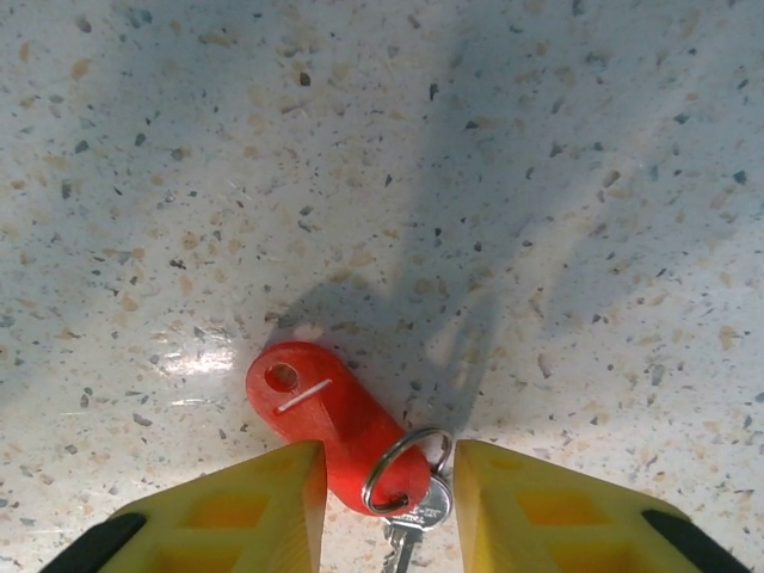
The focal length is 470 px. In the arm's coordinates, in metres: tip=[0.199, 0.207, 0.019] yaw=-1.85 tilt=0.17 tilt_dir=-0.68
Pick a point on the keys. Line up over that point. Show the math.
Keys: at (338, 420)
Spot straight below the gripper: (389, 450)
Offset right in the picture ~ -0.010 m
Offset up in the picture ~ 0.007 m
Picture right, in the arm's axes = (cos(yaw), sin(yaw)) = (cos(-1.85), sin(-1.85)) = (-0.276, -0.961)
Picture up, in the arm's axes = (-sin(yaw), cos(yaw)) = (0.961, -0.276)
Move = offset right * picture right + offset up * picture up = -0.010 * (-0.276, -0.961) + 0.007 * (0.961, -0.276) = (0.009, 0.008) m
New position = tip + move = (0.199, 0.207) + (0.009, 0.008) = (0.208, 0.215) m
Distance to move = sqrt(0.009**2 + 0.008**2) = 0.012 m
Lined up to begin with (within 0.02 m)? 0.012 < 0.02, so yes
